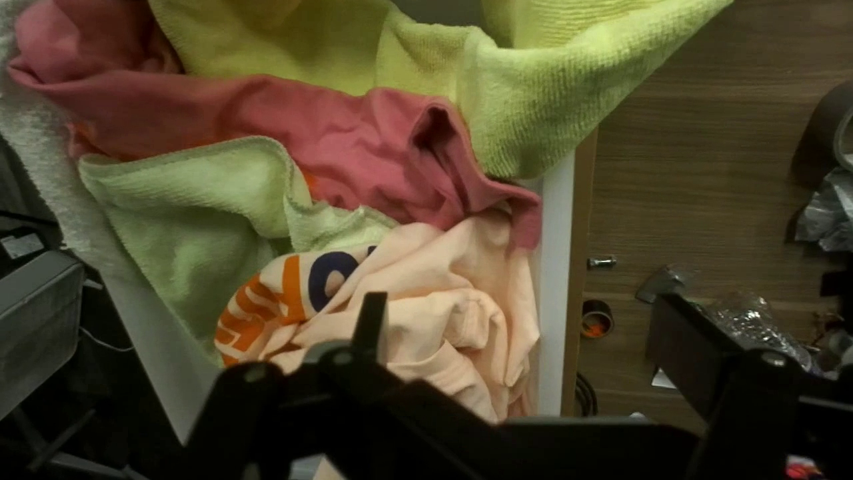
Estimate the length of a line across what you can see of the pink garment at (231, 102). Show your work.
True size ~ 19.3 cm
Edge pixels: (18, 55), (473, 156)
Size in pixels = sqrt((473 - 18)**2 + (156 - 55)**2) = 466 px
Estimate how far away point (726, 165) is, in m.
0.556
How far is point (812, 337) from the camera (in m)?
0.643
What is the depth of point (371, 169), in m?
0.262
